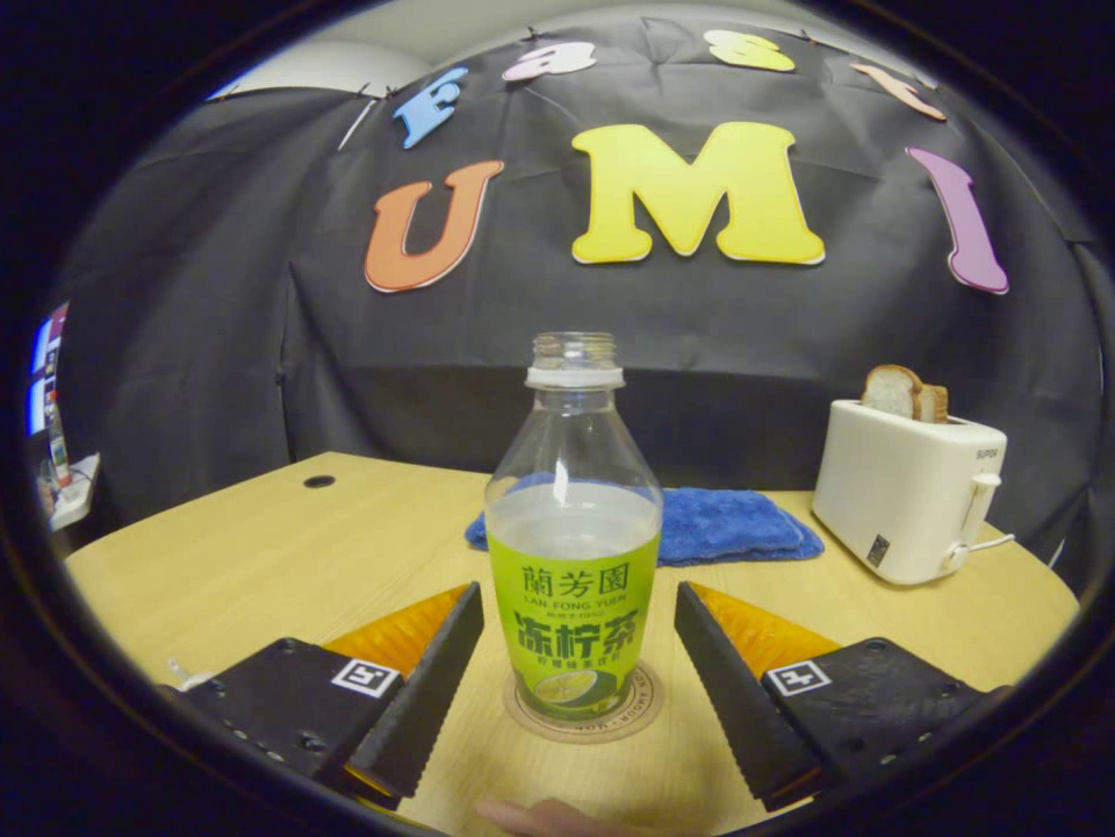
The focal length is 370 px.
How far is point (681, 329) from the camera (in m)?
0.465
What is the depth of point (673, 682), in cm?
17.9
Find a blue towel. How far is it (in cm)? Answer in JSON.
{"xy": [721, 524], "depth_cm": 36.4}
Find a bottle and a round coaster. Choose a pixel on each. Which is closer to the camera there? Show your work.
Bottle: at (572, 489), depth ≈ 11.5 cm
Round coaster: at (644, 681), depth ≈ 16.1 cm
Comparison: 11.5 < 16.1
Closer to the camera: bottle
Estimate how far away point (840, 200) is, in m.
0.338
